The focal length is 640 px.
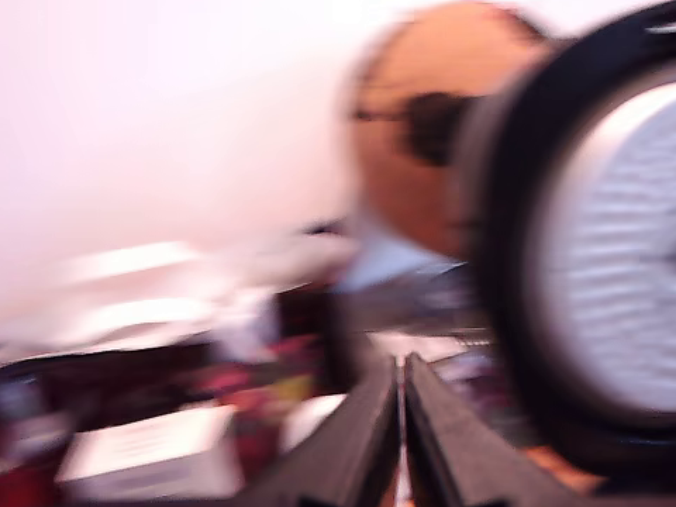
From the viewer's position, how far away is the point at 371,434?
96 millimetres

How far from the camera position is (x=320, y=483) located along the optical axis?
0.084 metres

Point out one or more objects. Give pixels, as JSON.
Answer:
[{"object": "lid", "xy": [665, 242]}]

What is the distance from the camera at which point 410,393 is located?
0.112 meters

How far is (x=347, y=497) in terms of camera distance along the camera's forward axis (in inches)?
3.15
